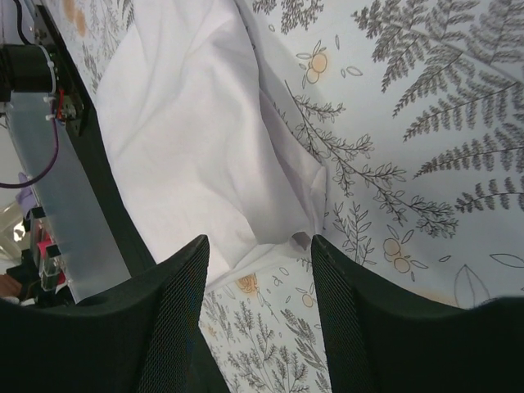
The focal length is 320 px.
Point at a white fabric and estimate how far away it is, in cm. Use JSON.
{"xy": [206, 160], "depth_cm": 21.6}
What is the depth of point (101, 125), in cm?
31.2
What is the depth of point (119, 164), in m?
0.274
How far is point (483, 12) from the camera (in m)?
0.120
